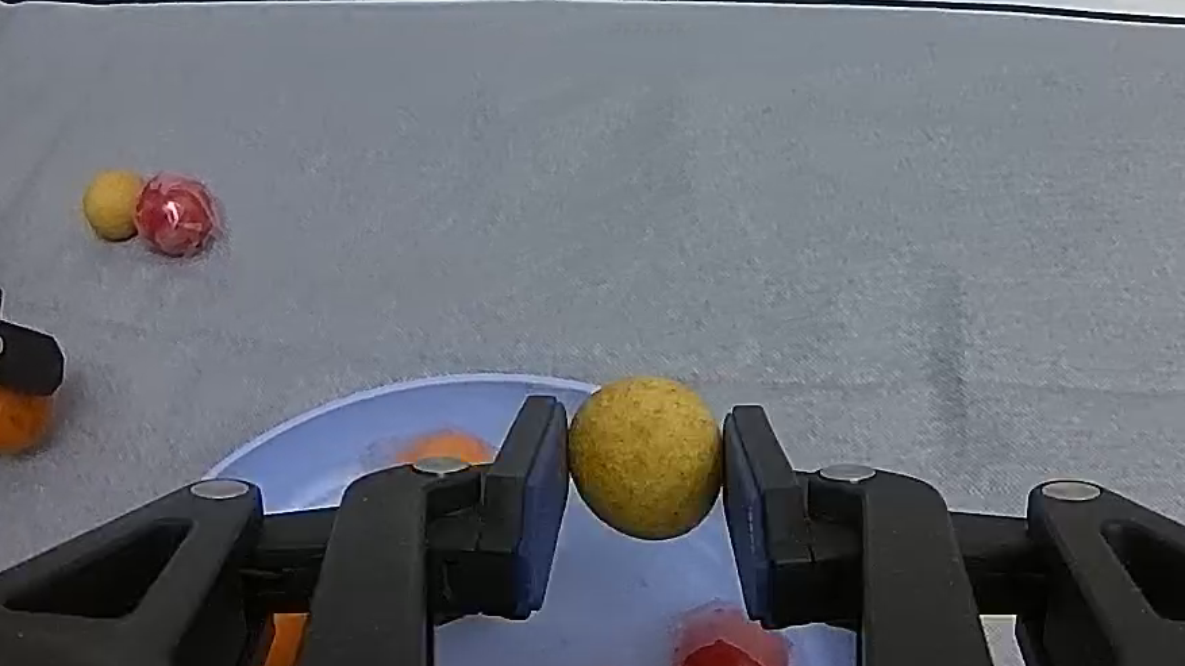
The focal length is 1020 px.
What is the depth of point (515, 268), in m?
0.34
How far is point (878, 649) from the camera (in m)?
0.07
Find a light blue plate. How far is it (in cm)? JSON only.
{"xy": [614, 604], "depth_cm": 24.6}
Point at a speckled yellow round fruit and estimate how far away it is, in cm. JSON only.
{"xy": [643, 445], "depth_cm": 13.1}
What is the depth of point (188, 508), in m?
0.09
